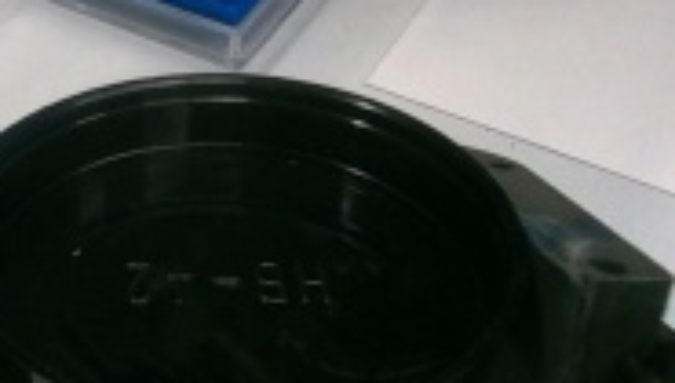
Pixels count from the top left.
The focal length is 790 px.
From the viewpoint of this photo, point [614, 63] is 223 mm away.
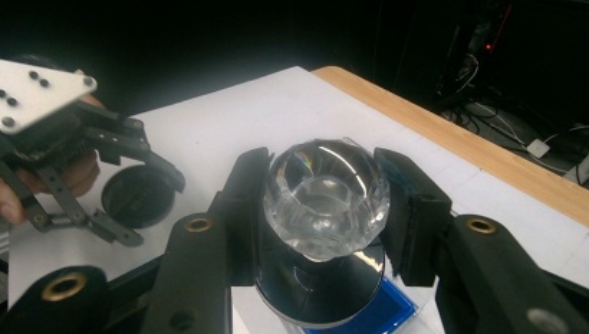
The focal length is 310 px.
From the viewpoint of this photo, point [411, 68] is 1506 mm away.
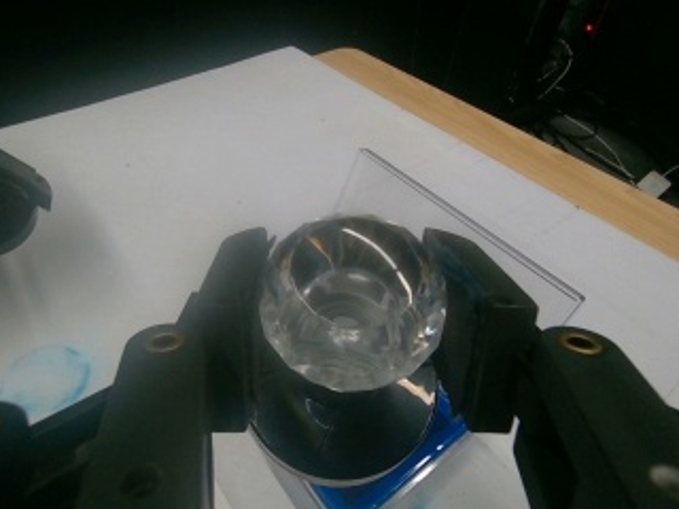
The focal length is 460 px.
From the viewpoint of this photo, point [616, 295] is 323 mm away.
